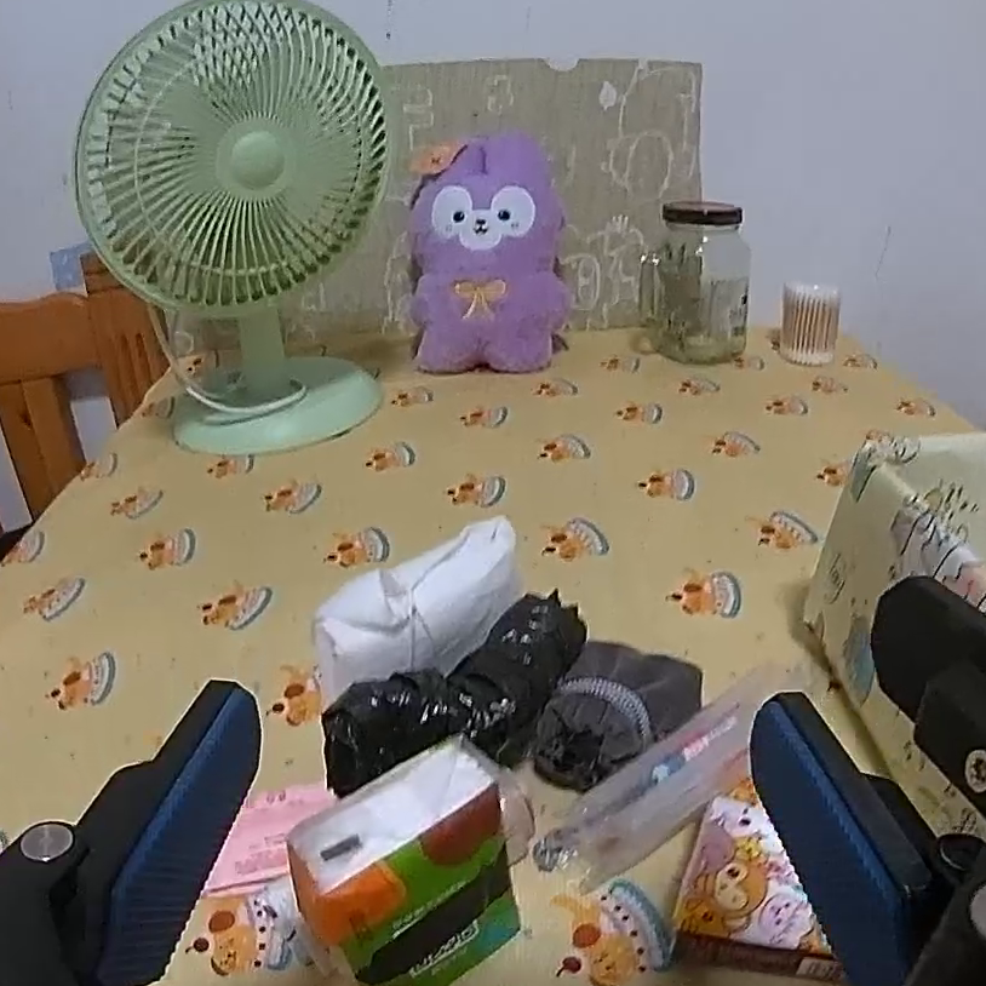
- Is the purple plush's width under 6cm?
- No
